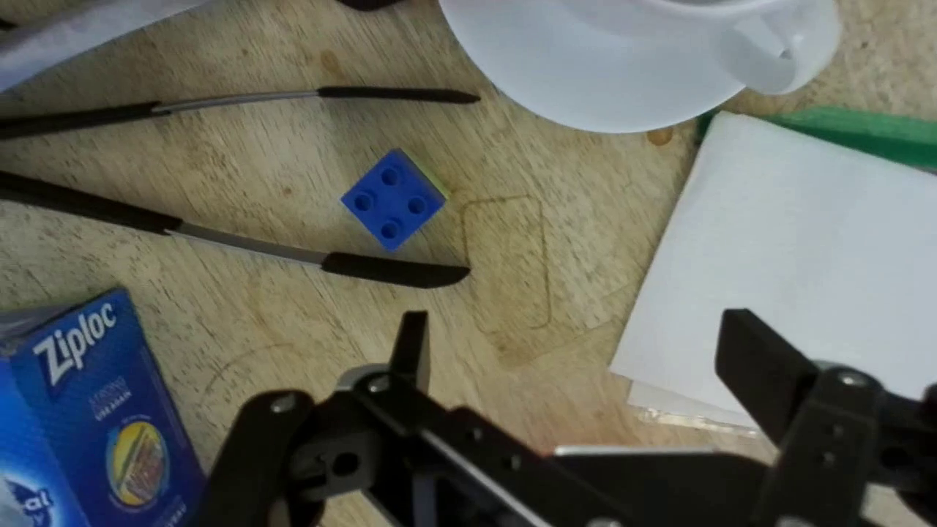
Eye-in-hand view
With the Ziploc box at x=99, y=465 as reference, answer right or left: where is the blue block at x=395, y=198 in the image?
right

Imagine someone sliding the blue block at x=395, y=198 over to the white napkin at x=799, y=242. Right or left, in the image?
right

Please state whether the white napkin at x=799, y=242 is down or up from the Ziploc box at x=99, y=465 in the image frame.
up

